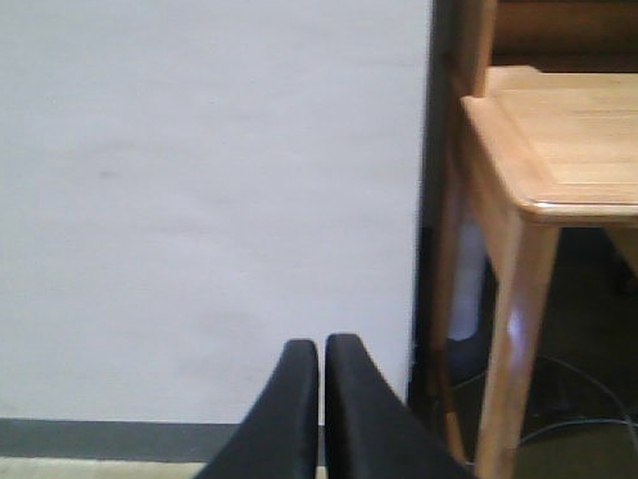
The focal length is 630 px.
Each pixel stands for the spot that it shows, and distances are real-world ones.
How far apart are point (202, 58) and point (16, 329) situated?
1.936 ft

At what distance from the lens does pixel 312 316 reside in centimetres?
104.7

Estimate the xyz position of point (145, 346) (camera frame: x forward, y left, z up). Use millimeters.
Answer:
(1092, 295, -181)

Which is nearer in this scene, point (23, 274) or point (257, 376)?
point (23, 274)

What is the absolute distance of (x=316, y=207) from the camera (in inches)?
36.95

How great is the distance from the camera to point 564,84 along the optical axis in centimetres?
89.4

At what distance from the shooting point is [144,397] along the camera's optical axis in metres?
1.155

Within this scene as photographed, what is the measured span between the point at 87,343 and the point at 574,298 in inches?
48.07

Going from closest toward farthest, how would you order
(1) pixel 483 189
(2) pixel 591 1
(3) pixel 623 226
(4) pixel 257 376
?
(3) pixel 623 226, (1) pixel 483 189, (2) pixel 591 1, (4) pixel 257 376

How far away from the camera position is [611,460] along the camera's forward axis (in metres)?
1.263

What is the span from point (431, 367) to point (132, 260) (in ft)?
2.182

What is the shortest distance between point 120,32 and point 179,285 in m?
0.400

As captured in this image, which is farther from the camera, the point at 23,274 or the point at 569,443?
the point at 569,443

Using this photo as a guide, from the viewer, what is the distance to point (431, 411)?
1.294 metres

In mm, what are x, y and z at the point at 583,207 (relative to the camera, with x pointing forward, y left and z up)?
(594, -246, 30)

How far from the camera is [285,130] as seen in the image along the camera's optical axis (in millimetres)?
876

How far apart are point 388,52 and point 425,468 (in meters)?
0.790

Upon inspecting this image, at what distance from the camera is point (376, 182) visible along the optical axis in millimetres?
914

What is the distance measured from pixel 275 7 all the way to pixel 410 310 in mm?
509

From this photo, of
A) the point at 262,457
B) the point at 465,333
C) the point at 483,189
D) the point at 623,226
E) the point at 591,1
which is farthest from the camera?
the point at 465,333

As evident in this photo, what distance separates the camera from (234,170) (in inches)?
35.90

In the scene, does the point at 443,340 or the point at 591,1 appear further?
the point at 443,340

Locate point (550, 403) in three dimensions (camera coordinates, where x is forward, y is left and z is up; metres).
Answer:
(1.384, -0.495, -0.352)
